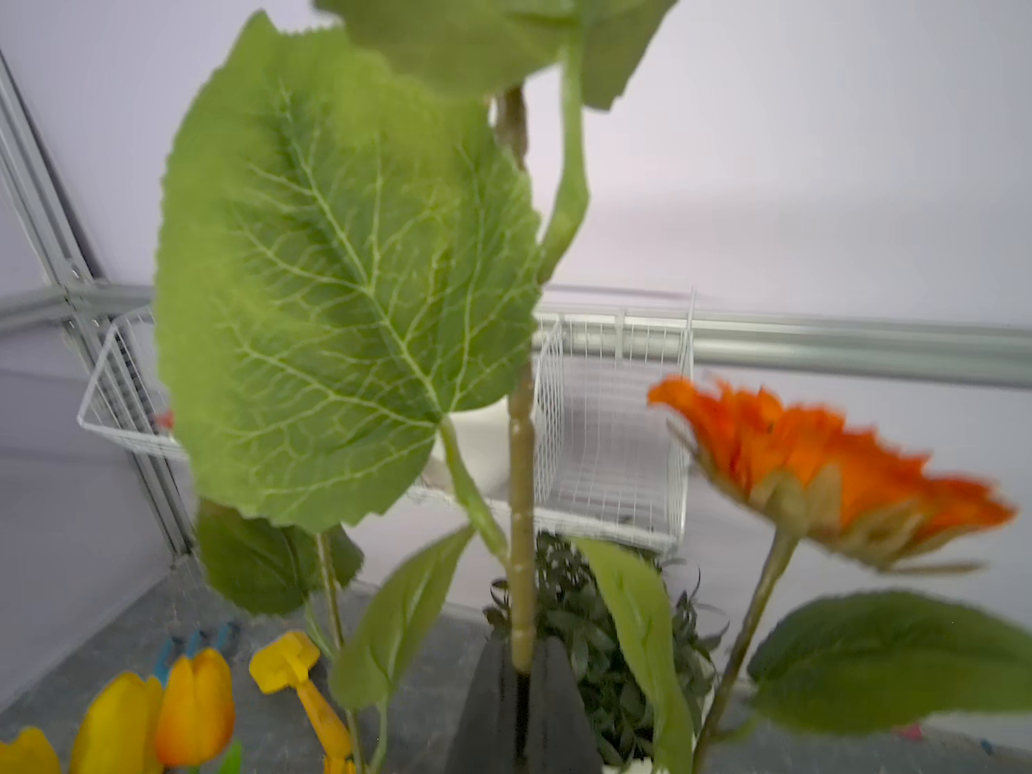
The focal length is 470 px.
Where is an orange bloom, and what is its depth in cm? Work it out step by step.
Pixel: (840, 478)
Opposite edges: (794, 535), (846, 423)
Apparent size = sqrt((846 - 794)**2 + (535 - 423)**2) = 123 px
Real size ~ 3.2 cm
Depth = focal length * real size / apparent size = 470 * 3.2 / 123 = 12.2 cm
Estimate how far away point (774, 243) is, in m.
0.348
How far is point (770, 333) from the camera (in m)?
0.367
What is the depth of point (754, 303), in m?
0.370
